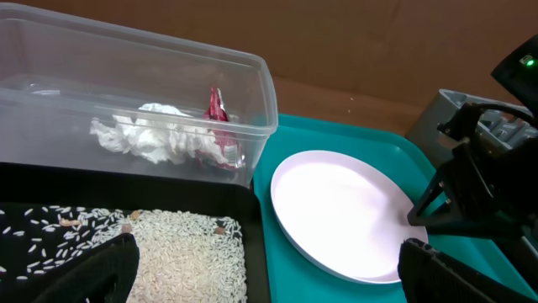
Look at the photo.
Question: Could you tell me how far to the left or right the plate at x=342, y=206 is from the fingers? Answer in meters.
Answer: Right: 0.088 metres.

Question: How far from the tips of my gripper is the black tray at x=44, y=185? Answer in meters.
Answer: About 0.241 metres.

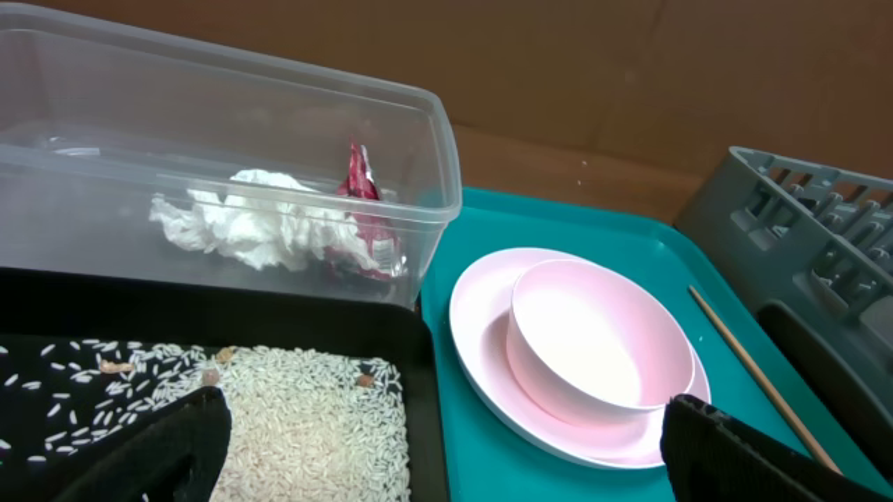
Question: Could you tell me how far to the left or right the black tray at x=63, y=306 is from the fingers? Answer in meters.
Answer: Left: 0.201 metres.

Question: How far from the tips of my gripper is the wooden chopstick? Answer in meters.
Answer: About 0.356 metres.

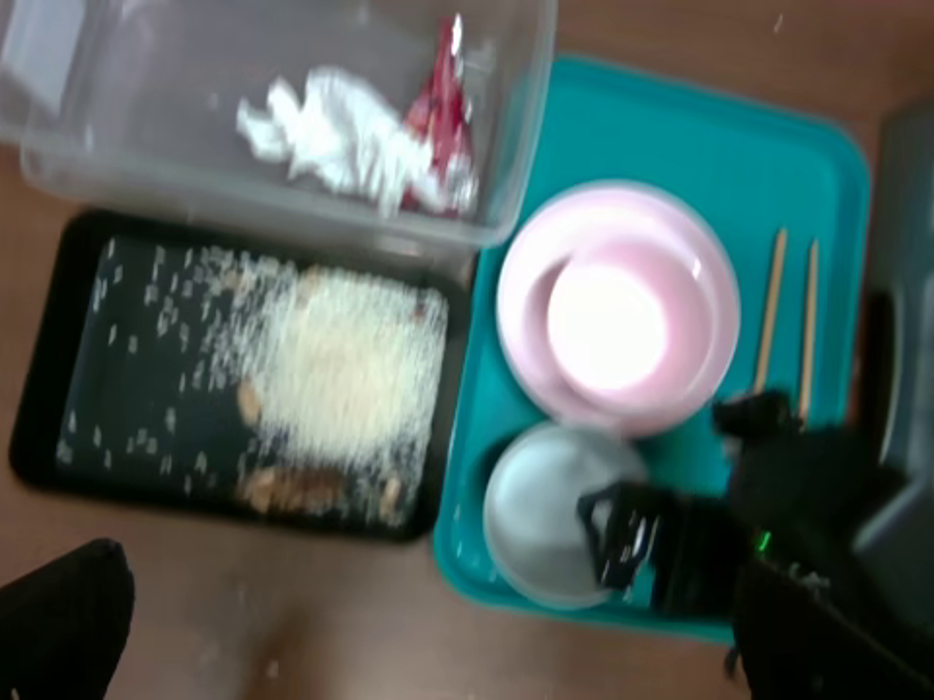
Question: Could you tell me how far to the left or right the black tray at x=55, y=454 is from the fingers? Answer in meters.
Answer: Left: 0.254 metres.

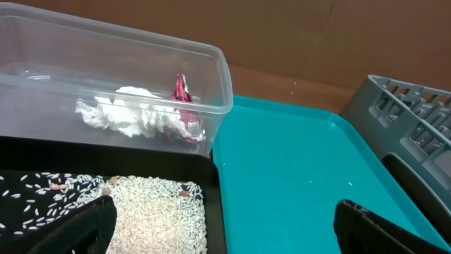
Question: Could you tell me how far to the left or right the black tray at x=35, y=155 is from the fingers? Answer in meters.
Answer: Left: 0.197 metres.

